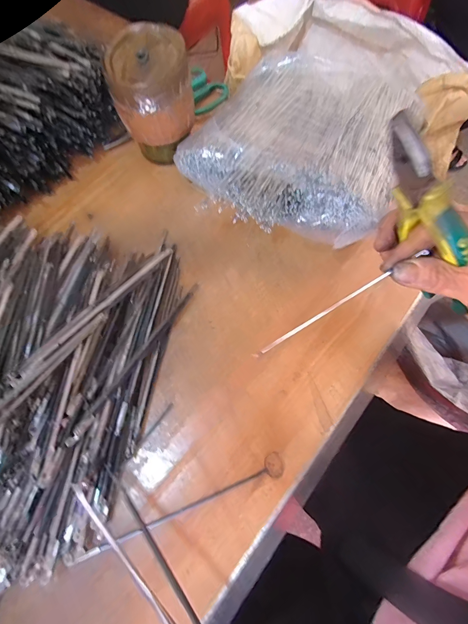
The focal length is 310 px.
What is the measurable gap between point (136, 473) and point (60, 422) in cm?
7.8

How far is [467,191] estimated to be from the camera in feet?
3.78

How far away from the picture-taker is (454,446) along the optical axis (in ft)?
1.28

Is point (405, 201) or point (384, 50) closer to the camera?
point (405, 201)

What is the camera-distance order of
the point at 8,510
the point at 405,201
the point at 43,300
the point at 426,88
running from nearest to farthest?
the point at 405,201 < the point at 8,510 < the point at 43,300 < the point at 426,88

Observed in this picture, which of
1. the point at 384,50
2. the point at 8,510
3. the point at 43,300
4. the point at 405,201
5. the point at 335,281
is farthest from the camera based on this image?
the point at 384,50

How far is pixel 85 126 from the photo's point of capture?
14.67 inches

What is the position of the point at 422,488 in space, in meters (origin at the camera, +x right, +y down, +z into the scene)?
(0.238, 0.224, 0.389)

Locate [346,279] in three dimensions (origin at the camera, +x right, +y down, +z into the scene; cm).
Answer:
(11.9, -3.5, 32.4)

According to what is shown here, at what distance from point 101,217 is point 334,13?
1.398 ft

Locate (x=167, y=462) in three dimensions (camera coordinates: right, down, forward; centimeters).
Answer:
(-5.9, 13.4, 27.3)

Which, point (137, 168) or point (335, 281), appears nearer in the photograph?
point (335, 281)

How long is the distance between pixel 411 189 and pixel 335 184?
108mm

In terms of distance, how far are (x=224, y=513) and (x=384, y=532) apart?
0.795ft

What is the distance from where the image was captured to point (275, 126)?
1.081ft

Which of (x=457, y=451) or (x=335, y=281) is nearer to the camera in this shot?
(x=335, y=281)

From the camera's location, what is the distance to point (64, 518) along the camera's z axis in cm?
24.7

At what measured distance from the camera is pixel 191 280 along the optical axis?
1.094 ft

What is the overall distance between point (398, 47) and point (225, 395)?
493mm

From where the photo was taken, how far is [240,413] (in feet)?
0.94

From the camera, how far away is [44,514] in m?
0.24

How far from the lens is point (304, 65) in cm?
35.3

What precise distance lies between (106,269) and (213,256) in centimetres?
11.5
